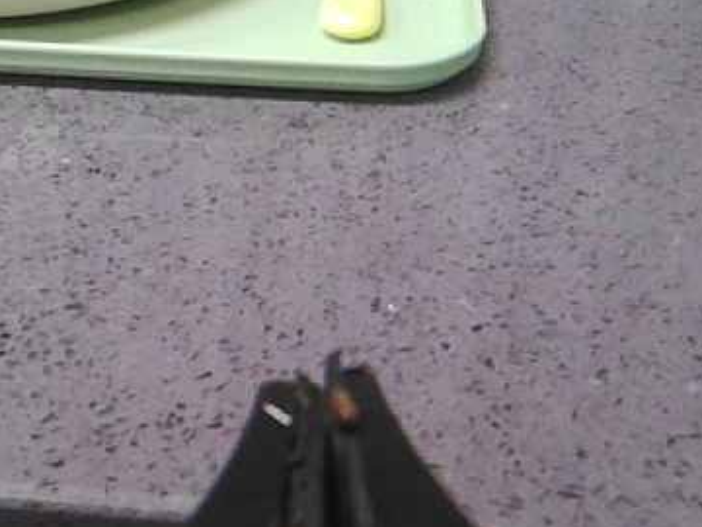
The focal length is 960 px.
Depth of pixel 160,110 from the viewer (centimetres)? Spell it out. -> Twenty-nine centimetres
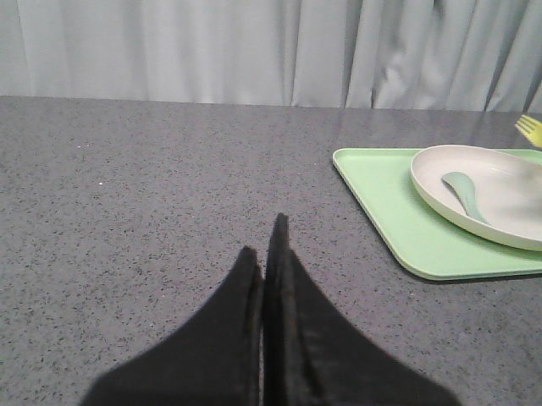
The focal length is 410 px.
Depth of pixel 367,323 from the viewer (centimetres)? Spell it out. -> Thirty-five centimetres
